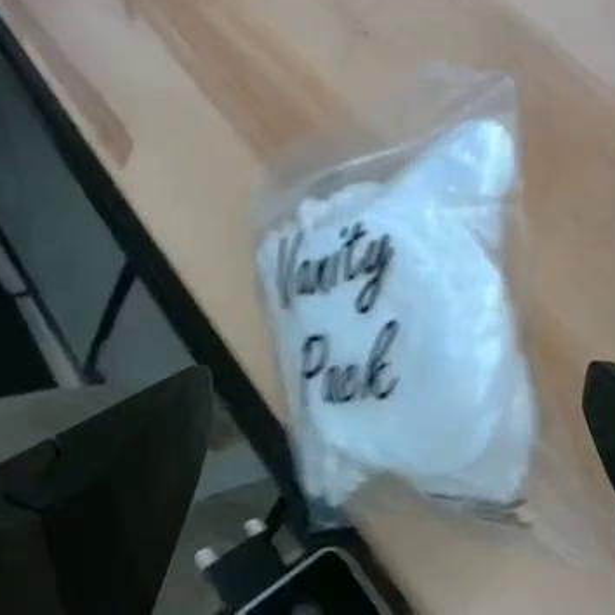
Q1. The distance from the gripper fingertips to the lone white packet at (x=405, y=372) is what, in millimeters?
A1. It measures 14 millimeters.

